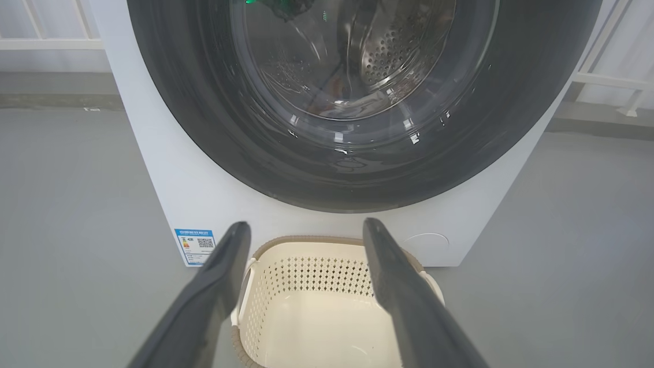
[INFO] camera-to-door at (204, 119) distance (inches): 12.8
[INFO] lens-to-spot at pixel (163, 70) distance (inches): 11.1
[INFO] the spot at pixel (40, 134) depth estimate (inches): 30.2
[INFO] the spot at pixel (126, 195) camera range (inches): 26.6
